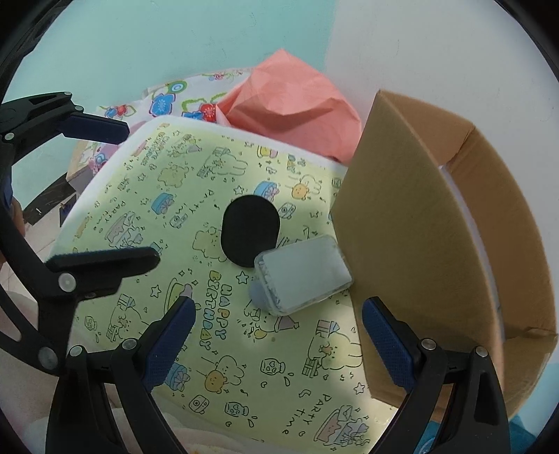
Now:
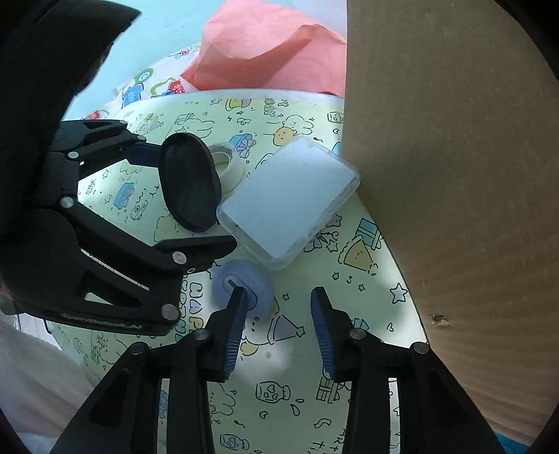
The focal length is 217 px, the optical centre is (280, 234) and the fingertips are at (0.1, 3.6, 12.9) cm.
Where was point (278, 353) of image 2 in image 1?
[279, 338]
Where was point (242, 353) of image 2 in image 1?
[254, 337]
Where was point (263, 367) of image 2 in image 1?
[268, 348]
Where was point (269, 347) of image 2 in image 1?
[274, 334]
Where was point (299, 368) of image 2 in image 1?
[292, 351]
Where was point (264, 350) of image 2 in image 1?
[271, 335]
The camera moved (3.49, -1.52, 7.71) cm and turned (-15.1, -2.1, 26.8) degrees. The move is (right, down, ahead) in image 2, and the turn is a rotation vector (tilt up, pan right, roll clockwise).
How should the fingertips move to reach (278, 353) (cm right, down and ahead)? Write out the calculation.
In image 1: (279, 338)
Lens distortion: too large to triangulate
Estimated depth ≈ 11.7 cm
Right of the camera ≈ -0.1 cm
Down from the camera ≈ 7.2 cm
From the fingertips = (right, down, depth) - fingertips = (-0.1, 7.2, 11.7) - (0.1, 3.6, 12.9) = (-0.2, 3.6, -1.2) cm
Between the fingers? no
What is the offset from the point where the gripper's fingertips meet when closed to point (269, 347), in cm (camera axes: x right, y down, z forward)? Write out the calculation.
In image 1: (274, 334)
Lens distortion: too large to triangulate
Estimated depth ≈ 11.8 cm
Right of the camera ≈ -0.7 cm
Down from the camera ≈ 6.8 cm
From the fingertips = (right, down, depth) - fingertips = (-0.7, 6.8, 11.8) - (0.1, 3.6, 12.9) = (-0.8, 3.2, -1.1) cm
Between the fingers? no
